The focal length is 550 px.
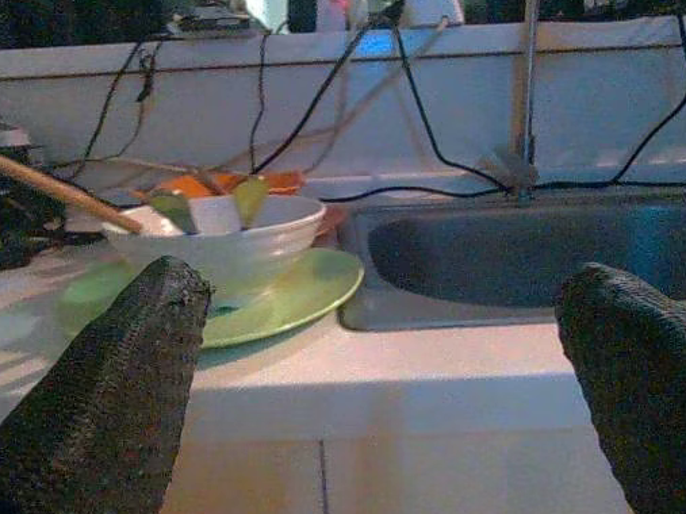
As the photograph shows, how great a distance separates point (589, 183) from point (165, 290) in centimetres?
81.1

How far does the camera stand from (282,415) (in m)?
0.305

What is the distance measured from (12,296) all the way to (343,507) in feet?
1.114

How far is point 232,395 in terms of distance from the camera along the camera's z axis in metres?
0.303

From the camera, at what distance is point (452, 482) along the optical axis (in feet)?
1.076

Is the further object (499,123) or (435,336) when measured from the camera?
(499,123)

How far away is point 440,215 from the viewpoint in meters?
0.710

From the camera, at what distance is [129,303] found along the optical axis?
0.082 meters

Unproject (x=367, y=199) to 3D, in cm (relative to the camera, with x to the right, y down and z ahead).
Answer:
(3.4, -8.1, 77.9)

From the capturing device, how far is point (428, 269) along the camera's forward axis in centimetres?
71.5

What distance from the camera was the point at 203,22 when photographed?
68.4 cm

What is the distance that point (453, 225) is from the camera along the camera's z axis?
2.328 feet

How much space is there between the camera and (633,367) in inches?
3.11

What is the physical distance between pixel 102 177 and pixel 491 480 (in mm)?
673

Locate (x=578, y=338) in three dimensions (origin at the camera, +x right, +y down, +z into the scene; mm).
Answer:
(41, 14, 95)

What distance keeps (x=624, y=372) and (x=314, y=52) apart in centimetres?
71.3

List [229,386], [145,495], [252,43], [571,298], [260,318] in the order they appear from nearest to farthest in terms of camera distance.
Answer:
[145,495]
[571,298]
[229,386]
[260,318]
[252,43]

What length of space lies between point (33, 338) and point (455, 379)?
29.2 centimetres

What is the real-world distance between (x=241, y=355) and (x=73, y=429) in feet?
0.924

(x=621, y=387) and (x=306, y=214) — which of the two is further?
(x=306, y=214)

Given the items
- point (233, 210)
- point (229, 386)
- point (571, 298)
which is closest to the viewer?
point (571, 298)

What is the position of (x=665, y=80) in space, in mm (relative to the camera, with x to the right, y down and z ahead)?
(444, -244, 754)

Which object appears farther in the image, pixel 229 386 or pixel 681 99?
pixel 681 99
